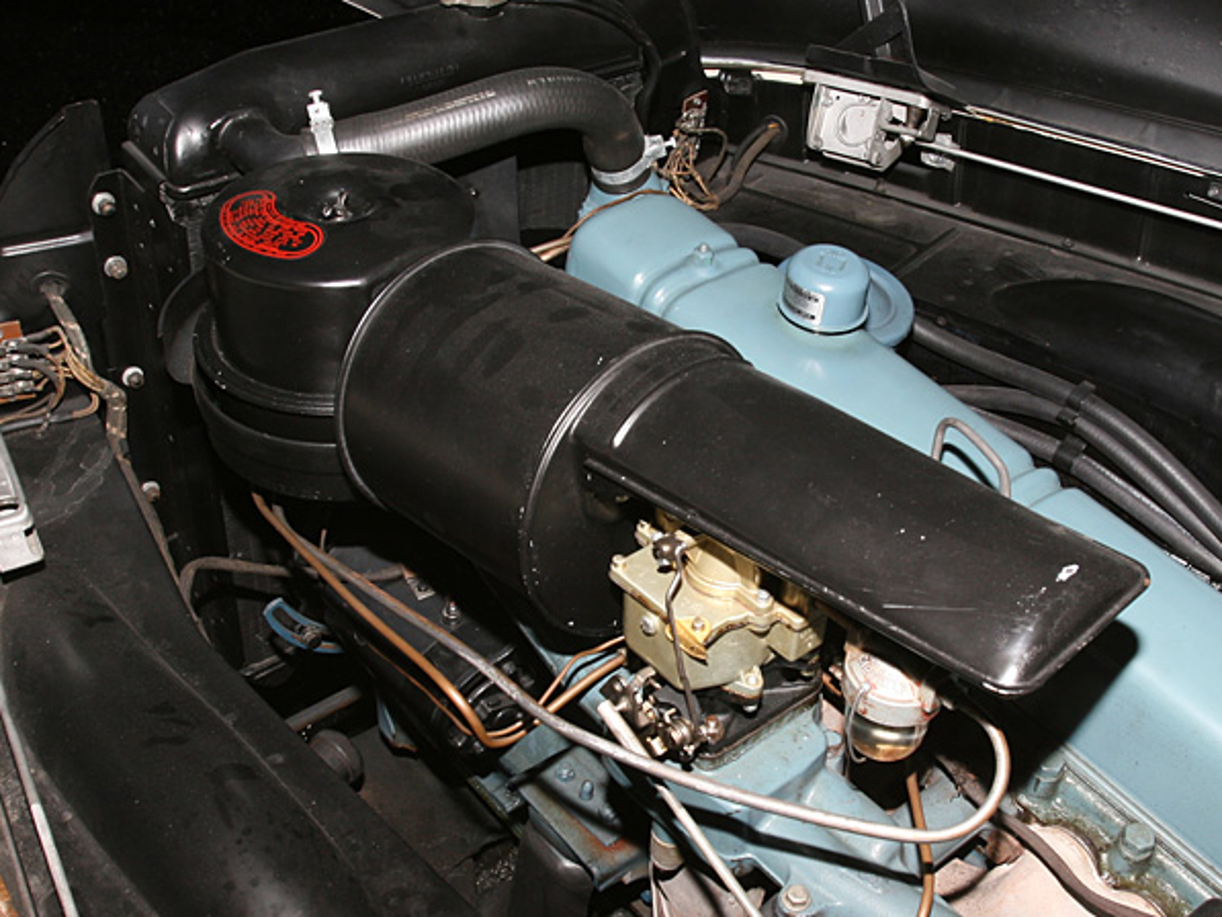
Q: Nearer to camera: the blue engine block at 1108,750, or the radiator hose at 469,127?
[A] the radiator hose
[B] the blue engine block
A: B
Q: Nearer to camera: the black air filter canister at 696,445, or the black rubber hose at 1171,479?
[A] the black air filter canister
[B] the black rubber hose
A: A
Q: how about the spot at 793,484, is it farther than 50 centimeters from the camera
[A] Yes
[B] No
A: A
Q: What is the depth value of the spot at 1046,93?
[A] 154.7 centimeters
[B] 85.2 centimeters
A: A
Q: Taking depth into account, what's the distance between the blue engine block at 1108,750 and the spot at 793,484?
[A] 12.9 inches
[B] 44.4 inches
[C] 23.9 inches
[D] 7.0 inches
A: A
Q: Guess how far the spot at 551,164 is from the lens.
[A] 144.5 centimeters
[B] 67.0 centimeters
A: A
